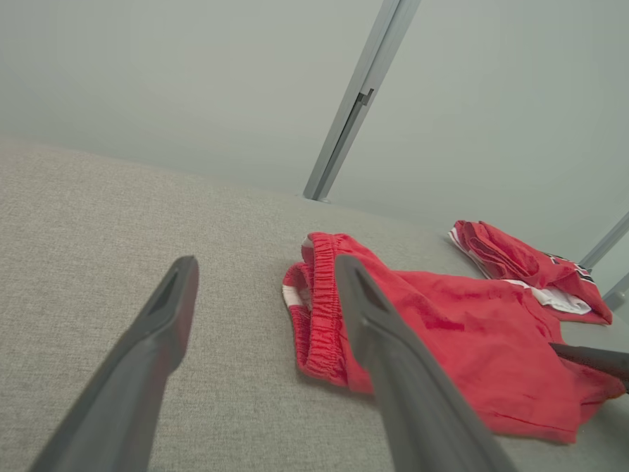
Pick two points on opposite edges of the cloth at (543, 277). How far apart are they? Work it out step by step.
Actual size ≈ 23.6 cm
Endpoints: (454, 225), (612, 317)
Size in the image = √((612 - 454)² + (317 - 225)²) = 183 px
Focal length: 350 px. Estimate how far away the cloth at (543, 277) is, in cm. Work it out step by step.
Depth = focal length · actual size / size in the image = 350 · 23.6 / 183 = 45.1 cm
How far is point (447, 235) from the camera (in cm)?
55.1
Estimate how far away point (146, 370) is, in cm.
7.0
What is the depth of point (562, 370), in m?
0.293
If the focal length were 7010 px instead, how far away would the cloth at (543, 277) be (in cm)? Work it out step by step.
Depth = focal length · actual size / size in the image = 7010 · 23.6 / 183 = 904.0 cm
